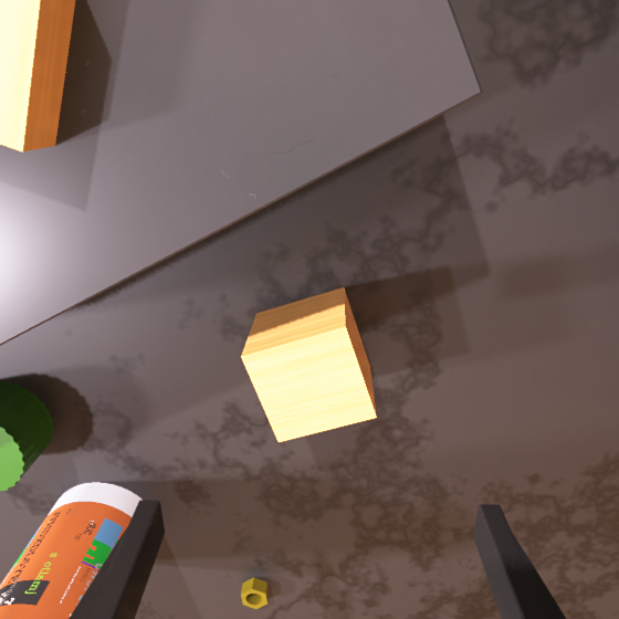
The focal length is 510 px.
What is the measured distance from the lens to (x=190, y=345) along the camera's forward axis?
0.858ft

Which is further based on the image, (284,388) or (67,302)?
(284,388)

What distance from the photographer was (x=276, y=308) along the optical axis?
0.249m

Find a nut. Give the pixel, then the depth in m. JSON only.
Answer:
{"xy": [254, 593], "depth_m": 0.319}

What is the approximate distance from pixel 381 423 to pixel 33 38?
22.5cm

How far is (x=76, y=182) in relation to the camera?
0.521 ft

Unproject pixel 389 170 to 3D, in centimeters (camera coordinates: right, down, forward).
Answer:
(3.5, -6.1, 22.3)

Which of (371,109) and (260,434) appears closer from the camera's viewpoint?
(371,109)

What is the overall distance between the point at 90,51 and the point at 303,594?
1.062 ft

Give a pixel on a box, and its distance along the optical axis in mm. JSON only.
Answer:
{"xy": [207, 128], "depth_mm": 151}

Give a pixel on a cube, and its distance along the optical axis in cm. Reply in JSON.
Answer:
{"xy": [310, 366], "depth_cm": 21.1}

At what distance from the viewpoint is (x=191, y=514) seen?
1.008 ft

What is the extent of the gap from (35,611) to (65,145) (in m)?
0.204

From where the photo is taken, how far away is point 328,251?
0.239 m

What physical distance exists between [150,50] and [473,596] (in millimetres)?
347

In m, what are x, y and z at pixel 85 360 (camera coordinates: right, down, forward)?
(-0.119, 0.027, 0.268)

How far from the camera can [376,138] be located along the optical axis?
150 millimetres

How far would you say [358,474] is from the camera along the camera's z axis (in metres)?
0.289

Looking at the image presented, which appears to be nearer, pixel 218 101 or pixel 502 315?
pixel 218 101

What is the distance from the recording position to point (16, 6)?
0.409 ft
